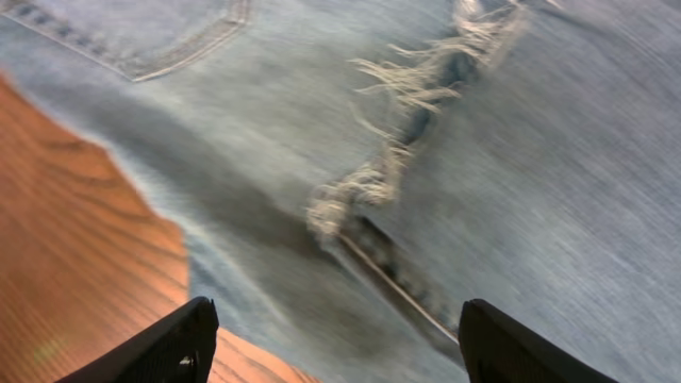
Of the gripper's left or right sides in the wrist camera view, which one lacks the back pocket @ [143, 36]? right
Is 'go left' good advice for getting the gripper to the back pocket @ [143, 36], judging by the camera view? yes
